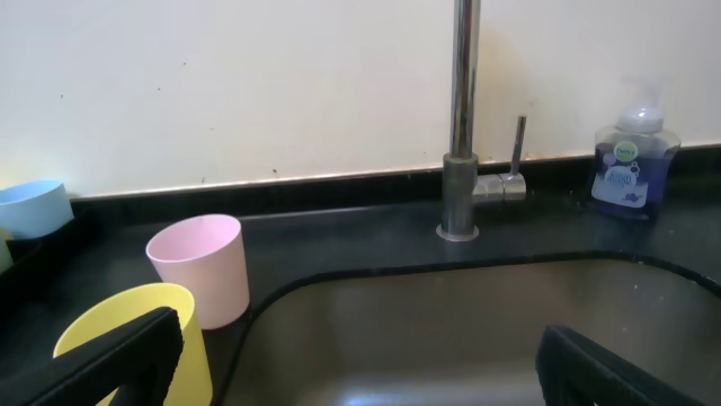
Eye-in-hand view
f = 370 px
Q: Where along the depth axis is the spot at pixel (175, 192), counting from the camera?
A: 48.8 centimetres
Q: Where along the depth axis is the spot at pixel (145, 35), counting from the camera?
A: 41.9 centimetres
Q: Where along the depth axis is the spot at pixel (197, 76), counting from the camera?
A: 43.9 centimetres
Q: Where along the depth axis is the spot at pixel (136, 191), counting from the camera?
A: 49.8 centimetres
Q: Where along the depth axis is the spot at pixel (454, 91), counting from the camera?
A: 35.7 centimetres
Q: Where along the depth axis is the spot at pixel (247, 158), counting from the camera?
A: 48.3 centimetres
